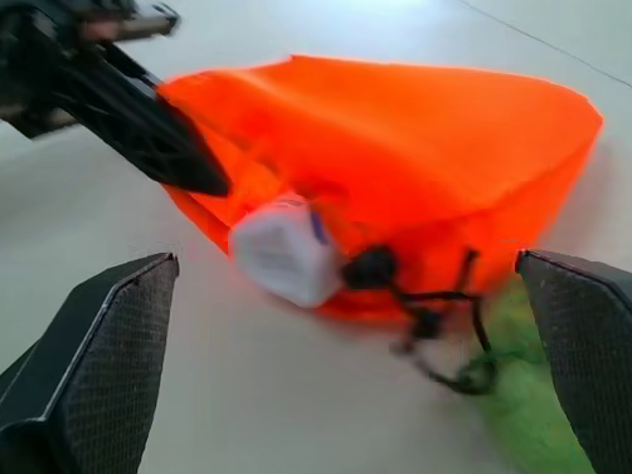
<question>At what distance from the camera does the point at (327, 262) appear? Answer in centimetres.</question>
<answer>~16.4 centimetres</answer>
<question>Say whether the point at (158, 152) is located less than 8 centimetres from the camera that shot this. Answer yes or no.</question>
<answer>no</answer>
<question>Say the depth of the point at (616, 351). Answer in centimetres.</question>
<answer>~7.1 centimetres</answer>
<question>is the point at (282, 248) closer than 8 centimetres to the camera
Answer yes or no.</question>
<answer>no</answer>
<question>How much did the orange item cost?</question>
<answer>Can't tell from the photo.</answer>
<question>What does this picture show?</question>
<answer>A bright orange fabric item with a white object and a black cord beside it lies on a pale surface, with something green at the right and dark gripper fingers at the edges.</answer>
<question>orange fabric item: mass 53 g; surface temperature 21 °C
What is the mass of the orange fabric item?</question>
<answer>53 g</answer>
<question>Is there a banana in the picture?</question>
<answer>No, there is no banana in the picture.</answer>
